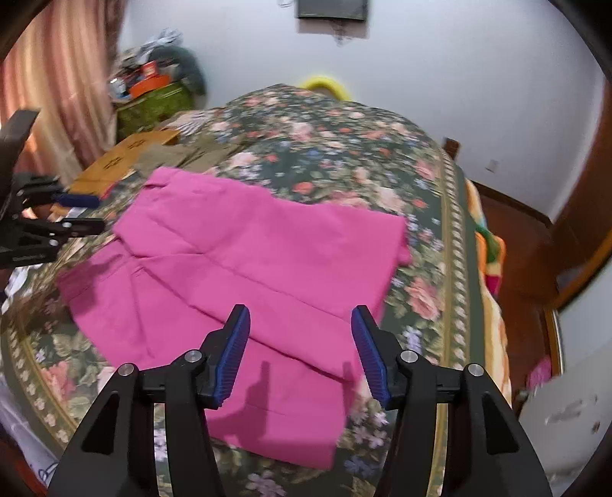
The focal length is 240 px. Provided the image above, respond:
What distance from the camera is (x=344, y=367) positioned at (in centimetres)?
17.6

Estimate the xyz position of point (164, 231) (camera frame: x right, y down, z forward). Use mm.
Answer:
(-153, -26, 236)

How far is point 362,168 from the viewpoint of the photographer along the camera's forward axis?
14.05 inches

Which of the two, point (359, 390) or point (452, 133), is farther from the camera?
point (452, 133)

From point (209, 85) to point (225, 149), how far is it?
1.39m

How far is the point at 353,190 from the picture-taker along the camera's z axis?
33.5 centimetres

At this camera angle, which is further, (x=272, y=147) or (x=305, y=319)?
(x=272, y=147)

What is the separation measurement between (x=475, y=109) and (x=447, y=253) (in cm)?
144.4

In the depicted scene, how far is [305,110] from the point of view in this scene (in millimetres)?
609

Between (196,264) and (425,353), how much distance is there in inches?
9.99

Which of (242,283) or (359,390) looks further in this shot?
(242,283)

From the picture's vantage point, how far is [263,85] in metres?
1.27

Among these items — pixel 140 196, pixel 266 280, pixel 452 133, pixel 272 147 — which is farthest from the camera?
pixel 452 133

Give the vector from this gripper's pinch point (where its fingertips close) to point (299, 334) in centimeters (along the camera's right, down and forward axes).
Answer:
(-0.1, 3.3, 6.7)

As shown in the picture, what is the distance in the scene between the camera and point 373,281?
22.8 cm

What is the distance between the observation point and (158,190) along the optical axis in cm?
25.7

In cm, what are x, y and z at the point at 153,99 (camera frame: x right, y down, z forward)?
(-94.1, -99.8, 106.3)

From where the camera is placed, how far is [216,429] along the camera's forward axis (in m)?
0.12

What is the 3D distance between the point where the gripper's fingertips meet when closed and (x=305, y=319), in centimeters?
8.0

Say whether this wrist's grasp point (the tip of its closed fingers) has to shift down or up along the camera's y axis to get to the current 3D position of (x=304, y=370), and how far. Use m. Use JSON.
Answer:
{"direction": "down", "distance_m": 0.059}

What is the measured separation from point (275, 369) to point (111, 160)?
938 mm

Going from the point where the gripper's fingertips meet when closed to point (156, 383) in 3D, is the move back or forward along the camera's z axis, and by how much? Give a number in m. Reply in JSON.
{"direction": "back", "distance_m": 0.068}

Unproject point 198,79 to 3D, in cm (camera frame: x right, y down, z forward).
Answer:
(-71.6, -124.3, 122.0)

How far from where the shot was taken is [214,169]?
0.38 m

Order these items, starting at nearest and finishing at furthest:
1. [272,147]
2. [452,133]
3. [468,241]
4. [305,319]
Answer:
[305,319]
[468,241]
[272,147]
[452,133]

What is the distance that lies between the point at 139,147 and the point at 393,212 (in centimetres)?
88.3

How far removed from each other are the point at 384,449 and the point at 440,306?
174 millimetres
